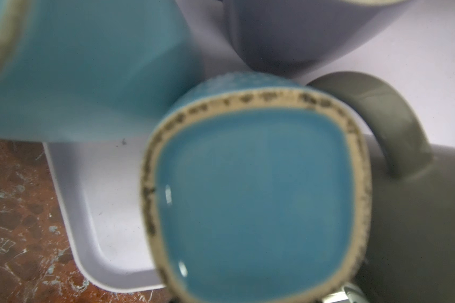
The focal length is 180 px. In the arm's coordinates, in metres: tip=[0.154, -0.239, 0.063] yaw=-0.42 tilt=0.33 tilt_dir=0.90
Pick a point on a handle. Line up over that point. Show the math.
Handle: pixel (387, 114)
Where the gripper would land: (237, 200)
Error right in the picture ≈ 0.045 m
Error up in the picture ≈ 0.065 m
Picture right, in the arm's axes = (cos(yaw), sin(yaw)) = (cos(-0.42), sin(-0.42)) = (0.913, -0.408)
Picture up, in the arm's axes = (-sin(yaw), cos(yaw)) = (0.408, 0.913)
Move = error right * picture right + error up * picture up = 0.045 * (0.913, -0.408) + 0.065 * (0.408, 0.913) = (0.068, 0.041) m
Goal = tip + move = (0.154, -0.239) + (0.068, 0.041) = (0.222, -0.198) m
Distance to move = sqrt(0.068^2 + 0.041^2) = 0.079 m
Lined up before the move (within 0.02 m)? 0.079 >= 0.02, so no
